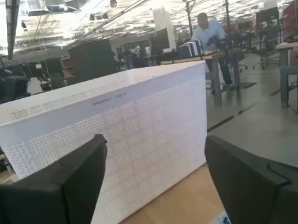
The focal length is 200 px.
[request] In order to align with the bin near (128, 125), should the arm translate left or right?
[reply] Left, that's it.
